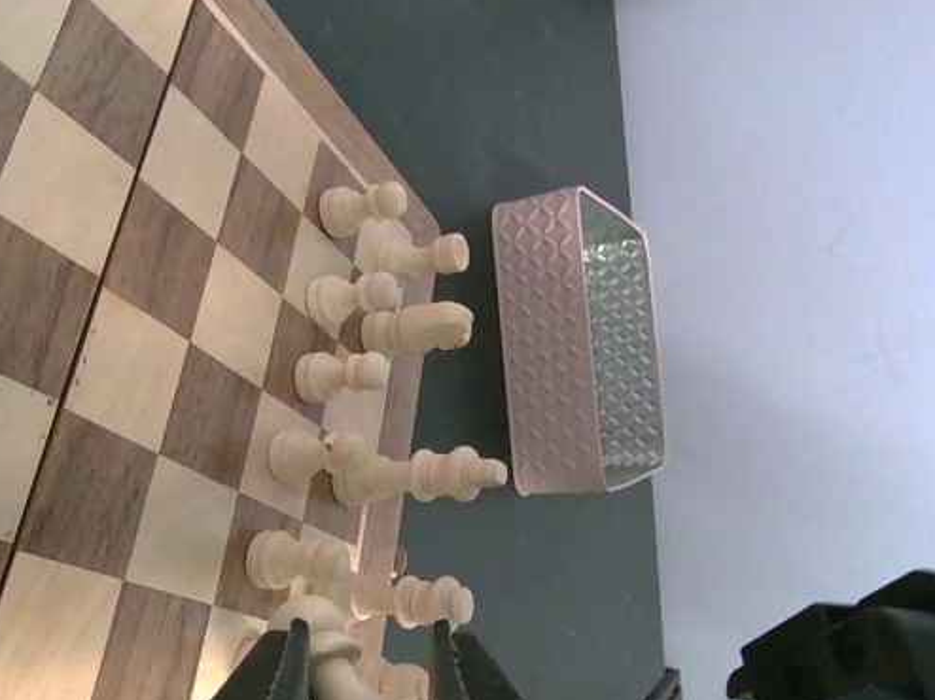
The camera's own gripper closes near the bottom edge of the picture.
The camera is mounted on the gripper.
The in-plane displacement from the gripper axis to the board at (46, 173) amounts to 7.1 centimetres to the left and 4.9 centimetres up.
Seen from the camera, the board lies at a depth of 15.8 centimetres.
